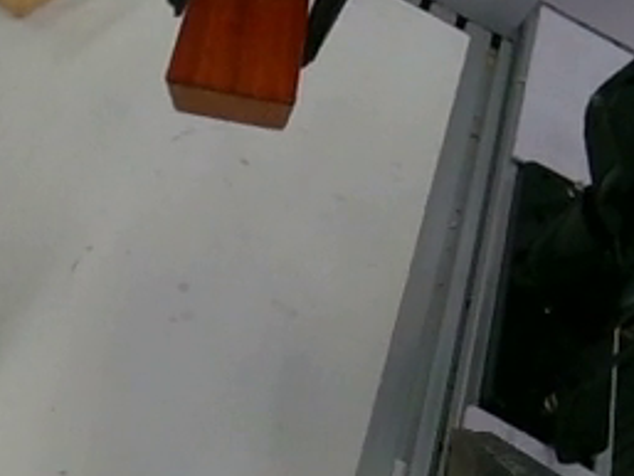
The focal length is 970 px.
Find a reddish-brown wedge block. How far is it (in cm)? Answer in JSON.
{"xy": [242, 30], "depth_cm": 23.3}
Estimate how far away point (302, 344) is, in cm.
47.1
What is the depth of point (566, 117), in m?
0.656
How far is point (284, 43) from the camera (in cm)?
23.2
